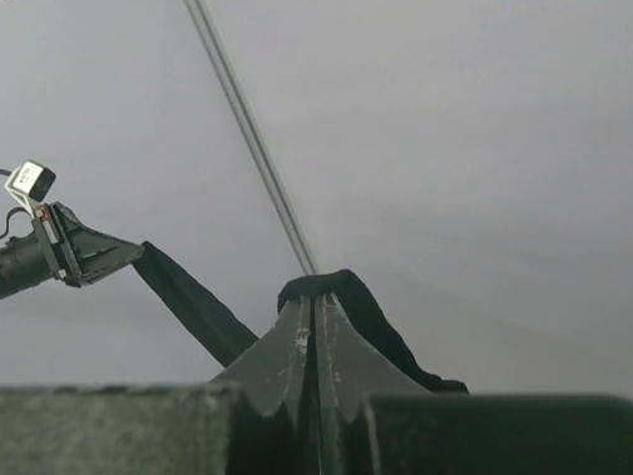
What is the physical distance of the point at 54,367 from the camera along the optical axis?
35.47 inches

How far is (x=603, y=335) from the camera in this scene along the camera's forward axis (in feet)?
2.009

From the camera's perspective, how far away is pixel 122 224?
92.4 cm

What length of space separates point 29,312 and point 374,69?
0.717 meters

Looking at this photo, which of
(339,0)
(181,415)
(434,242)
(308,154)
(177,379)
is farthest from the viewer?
(177,379)

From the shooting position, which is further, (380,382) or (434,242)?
(434,242)

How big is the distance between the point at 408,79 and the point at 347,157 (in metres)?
0.218

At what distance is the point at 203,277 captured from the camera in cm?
103.6

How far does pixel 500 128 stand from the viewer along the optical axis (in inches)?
22.32

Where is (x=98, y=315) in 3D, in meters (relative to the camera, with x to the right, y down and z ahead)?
(-0.416, 0.148, 0.929)

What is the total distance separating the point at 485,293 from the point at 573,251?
0.185m

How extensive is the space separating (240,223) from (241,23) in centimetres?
40.3

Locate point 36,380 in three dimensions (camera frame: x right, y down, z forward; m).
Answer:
(-0.511, 0.261, 0.887)

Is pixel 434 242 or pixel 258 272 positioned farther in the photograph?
pixel 258 272

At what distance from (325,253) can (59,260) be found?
61.6cm

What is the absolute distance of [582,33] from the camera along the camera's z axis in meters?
0.446

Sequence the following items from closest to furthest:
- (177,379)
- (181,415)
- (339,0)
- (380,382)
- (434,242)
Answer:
1. (181,415)
2. (380,382)
3. (339,0)
4. (434,242)
5. (177,379)

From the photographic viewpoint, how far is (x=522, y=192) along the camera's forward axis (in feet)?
1.945

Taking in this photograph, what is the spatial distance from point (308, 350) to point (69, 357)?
957 millimetres

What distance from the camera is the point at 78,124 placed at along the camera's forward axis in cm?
85.4

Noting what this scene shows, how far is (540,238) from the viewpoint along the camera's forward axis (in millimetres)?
609

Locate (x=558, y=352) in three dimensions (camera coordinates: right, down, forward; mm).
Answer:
(345, 164, 690)
